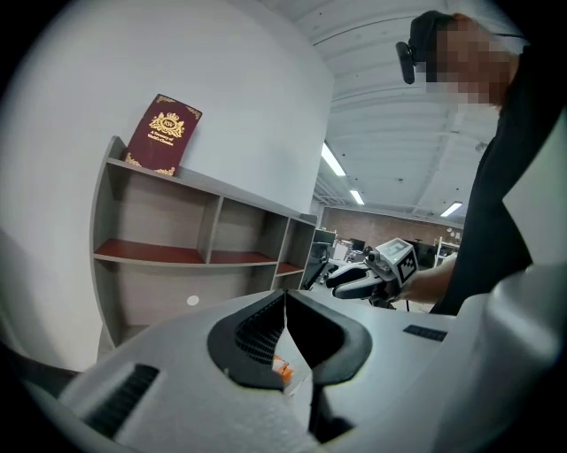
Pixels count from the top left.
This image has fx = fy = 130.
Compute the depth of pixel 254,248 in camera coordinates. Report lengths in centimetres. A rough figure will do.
64 cm
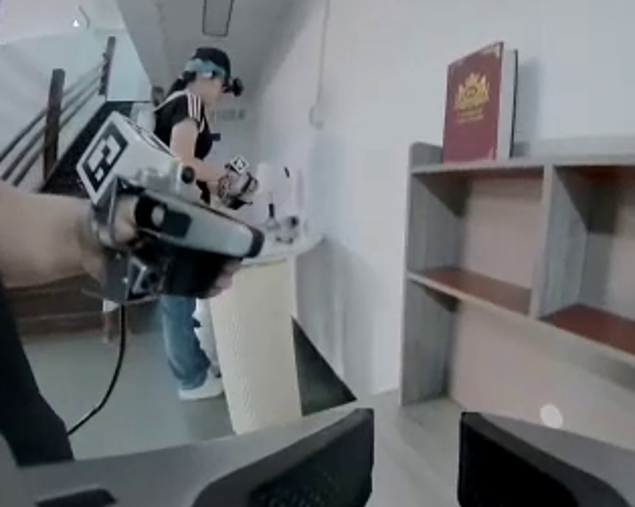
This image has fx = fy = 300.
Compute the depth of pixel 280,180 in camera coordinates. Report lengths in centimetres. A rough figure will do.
186 cm
